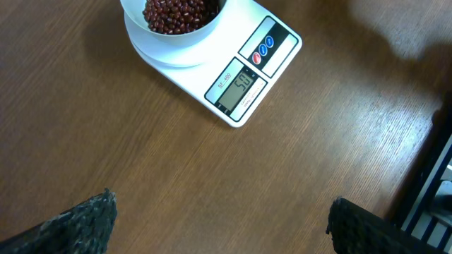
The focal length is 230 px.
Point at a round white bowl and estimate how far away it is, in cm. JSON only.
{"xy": [178, 41], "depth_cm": 25.7}
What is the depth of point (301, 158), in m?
0.30
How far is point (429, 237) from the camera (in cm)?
28.0
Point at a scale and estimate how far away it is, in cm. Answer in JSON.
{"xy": [227, 70], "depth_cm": 29.6}
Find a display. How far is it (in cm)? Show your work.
Position in the image: (242, 83)
Opposite edges: (224, 106), (247, 75)
Apparent size = sqrt((247 - 224)^2 + (106 - 75)^2) = 39 px
True size: about 5.1 cm
Depth = focal length * true size / apparent size = 230 * 5.1 / 39 = 30.1 cm
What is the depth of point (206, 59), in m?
0.29
